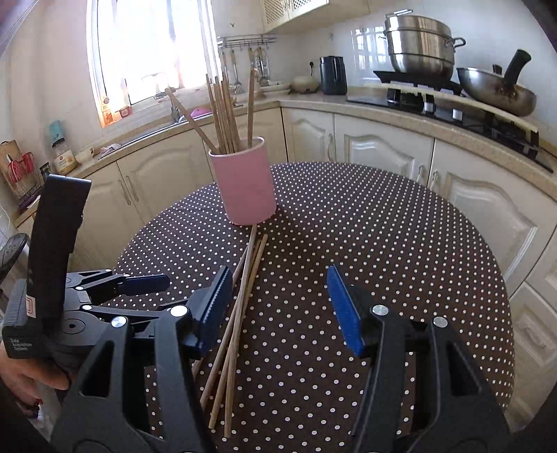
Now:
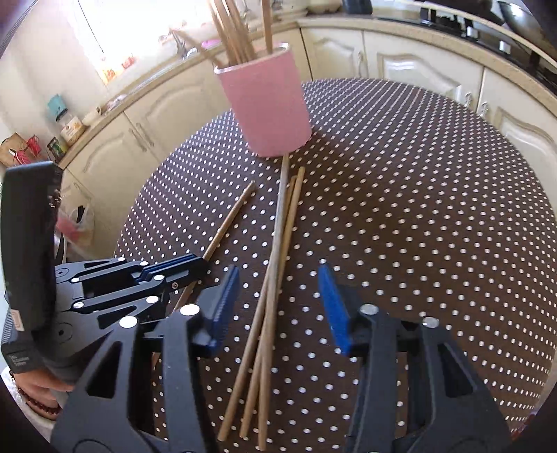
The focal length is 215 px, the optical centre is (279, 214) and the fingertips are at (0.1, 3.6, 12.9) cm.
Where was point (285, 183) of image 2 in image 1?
[252, 245]
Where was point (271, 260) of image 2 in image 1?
[239, 294]
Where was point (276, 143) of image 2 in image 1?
[248, 215]
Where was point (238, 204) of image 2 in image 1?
[216, 258]
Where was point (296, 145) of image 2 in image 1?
[263, 218]
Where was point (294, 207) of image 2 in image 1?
[258, 262]
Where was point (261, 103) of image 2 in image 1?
[240, 183]
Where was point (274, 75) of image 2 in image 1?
[252, 163]
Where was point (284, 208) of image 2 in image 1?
[250, 262]
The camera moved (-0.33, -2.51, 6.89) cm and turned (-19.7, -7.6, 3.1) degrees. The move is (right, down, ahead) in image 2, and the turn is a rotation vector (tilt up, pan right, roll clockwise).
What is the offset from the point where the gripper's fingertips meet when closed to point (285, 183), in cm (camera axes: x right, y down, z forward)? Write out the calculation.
In image 1: (252, 245)
Lens distortion: small
With the camera's turn undone = (252, 245) rotated by (19.7, 7.6, -3.1) degrees = (281, 171)
Shift in y = 171 - 183 = -12 px
Pixels from centre = 171 - 214 = -43 px
Depth = (focal length * move down - pixels from centre * move ahead) / shift = (215 * (-2.51) - (-43) * 6.89) / (-12) = (-539.65 - (-296.27)) / (-12) = -243.38 / (-12) = 20.3 cm
Right of the camera = (x - centre x) * depth / focal length = (285 - 279) * 20.3 / 215 = 0.6 cm
Down from the camera = (y - centre y) * depth / focal length = (183 - 214) * 20.3 / 215 = -2.9 cm
From the fingertips = (right, down, depth) - fingertips = (0.6, -2.9, 20.3) - (0.1, 3.6, 12.9) = (0.5, -6.5, 7.4) cm
Is that point where the fingertips would close? no
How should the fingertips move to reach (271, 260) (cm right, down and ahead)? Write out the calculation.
In image 1: (239, 294)
Lens distortion: too large to triangulate
Depth ~ 15.2 cm
Right of the camera = (x - centre x) * depth / focal length = (271 - 279) * 15.2 / 215 = -0.6 cm
Down from the camera = (y - centre y) * depth / focal length = (260 - 214) * 15.2 / 215 = 3.3 cm
From the fingertips = (right, down, depth) - fingertips = (-0.6, 3.3, 15.2) - (0.1, 3.6, 12.9) = (-0.7, -0.3, 2.3) cm
Is that point where the fingertips would close? no
